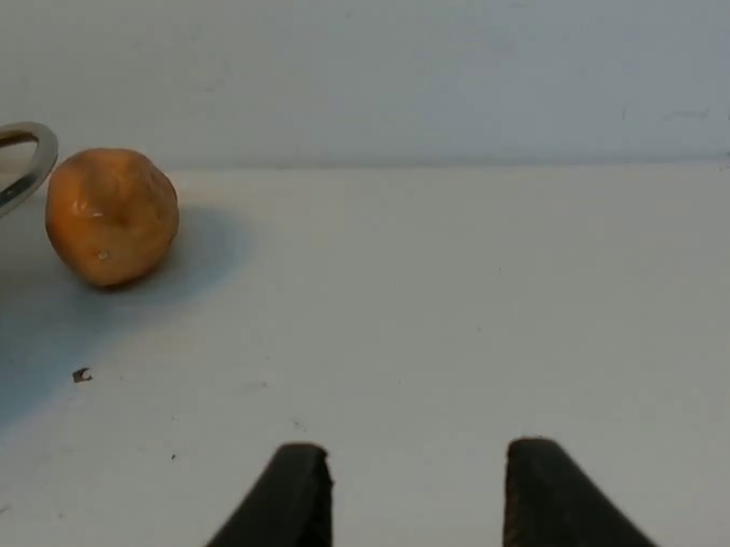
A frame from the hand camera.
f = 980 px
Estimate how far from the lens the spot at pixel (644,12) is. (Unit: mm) 528 mm
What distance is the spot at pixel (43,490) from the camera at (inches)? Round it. 15 in
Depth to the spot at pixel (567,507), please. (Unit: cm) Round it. 10 cm
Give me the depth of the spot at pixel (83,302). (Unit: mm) 484 mm
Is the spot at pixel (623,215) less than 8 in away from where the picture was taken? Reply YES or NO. NO
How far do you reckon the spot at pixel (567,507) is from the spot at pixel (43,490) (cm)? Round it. 32 cm
